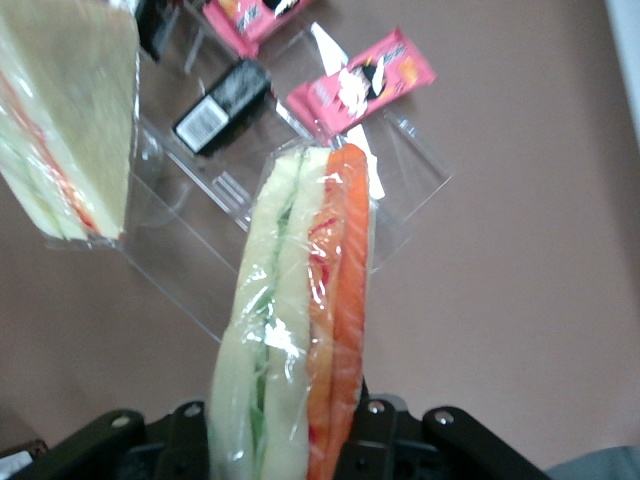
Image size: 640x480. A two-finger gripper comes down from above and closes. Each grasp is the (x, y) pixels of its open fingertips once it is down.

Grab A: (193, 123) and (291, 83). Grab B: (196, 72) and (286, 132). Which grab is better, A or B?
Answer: B

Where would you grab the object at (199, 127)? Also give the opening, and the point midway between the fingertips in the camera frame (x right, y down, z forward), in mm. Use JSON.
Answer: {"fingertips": [[191, 74], [265, 155]], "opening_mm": 80, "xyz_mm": [-72, -94, 289]}

